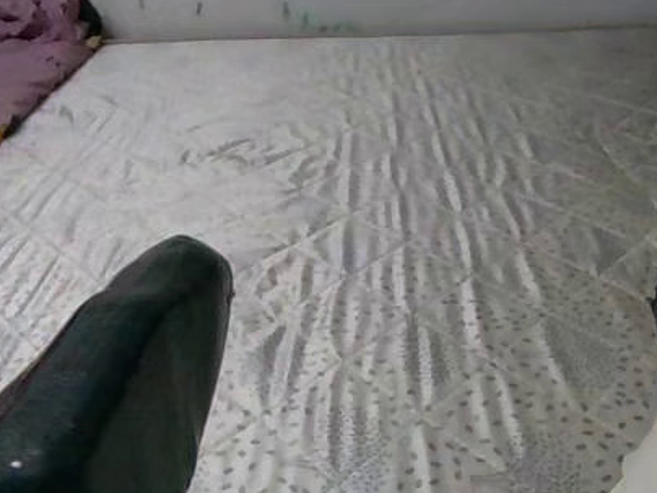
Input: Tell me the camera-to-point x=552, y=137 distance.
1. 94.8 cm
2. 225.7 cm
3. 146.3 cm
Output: 1
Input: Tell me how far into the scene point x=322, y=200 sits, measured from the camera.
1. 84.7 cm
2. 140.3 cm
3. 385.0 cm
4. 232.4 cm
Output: 1
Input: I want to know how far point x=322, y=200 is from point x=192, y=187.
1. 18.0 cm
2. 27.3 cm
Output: 1
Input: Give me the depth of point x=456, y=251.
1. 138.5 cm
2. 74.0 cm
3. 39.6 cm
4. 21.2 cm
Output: 2
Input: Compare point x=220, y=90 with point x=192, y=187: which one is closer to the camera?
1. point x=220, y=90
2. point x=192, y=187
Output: 2
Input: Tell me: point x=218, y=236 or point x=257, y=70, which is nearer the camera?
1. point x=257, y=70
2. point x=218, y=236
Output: 2
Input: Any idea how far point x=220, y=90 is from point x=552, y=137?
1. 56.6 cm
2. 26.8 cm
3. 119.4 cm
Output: 1
